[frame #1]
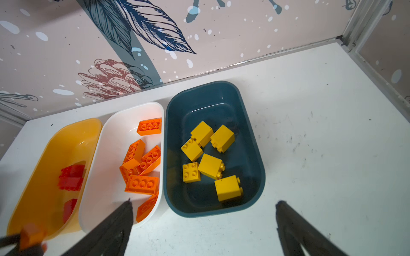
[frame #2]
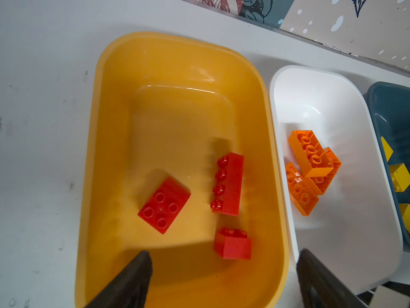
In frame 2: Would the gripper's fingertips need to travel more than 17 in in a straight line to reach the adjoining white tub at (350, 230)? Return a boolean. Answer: false
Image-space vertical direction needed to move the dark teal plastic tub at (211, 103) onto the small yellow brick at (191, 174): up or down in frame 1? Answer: down
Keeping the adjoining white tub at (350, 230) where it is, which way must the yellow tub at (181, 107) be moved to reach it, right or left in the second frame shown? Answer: right
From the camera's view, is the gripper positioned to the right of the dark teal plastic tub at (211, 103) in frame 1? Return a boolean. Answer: false
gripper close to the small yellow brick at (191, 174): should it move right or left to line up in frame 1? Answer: left
